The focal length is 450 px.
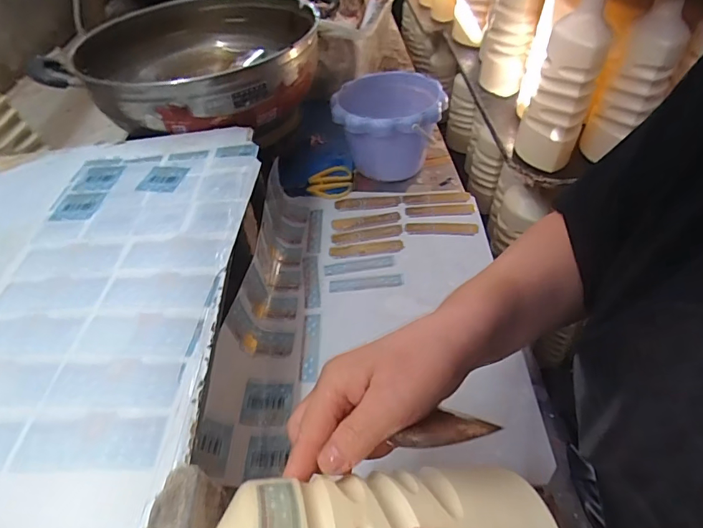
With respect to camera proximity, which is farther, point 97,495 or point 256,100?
point 256,100

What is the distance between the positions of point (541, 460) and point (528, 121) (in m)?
0.44

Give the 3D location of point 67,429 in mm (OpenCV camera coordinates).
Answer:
(-188, 109, 302)

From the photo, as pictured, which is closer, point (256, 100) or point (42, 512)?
point (42, 512)

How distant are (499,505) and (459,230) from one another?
0.39 m

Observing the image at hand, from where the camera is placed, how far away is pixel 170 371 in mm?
323

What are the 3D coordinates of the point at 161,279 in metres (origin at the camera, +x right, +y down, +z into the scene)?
(-0.163, 0.013, 0.390)

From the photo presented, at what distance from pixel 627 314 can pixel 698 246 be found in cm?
5.9

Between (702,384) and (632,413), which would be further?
(632,413)

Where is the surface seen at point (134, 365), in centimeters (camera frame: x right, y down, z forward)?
(-15.7, 7.4, 33.0)

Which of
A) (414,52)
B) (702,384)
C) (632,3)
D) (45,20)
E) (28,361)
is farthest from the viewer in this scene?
(414,52)

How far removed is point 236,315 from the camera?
1.500 feet

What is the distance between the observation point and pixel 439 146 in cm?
73.4

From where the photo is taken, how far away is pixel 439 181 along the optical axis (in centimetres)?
66.7

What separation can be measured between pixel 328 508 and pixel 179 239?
0.28 metres

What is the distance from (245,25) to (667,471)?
0.81m

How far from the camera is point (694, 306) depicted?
0.23 metres

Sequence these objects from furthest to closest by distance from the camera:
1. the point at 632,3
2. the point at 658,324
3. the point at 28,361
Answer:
the point at 632,3
the point at 28,361
the point at 658,324

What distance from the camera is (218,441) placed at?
0.40m

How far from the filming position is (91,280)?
0.40m

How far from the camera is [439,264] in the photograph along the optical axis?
0.55m

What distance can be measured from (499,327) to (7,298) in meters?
0.41

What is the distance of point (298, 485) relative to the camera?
9.79 inches
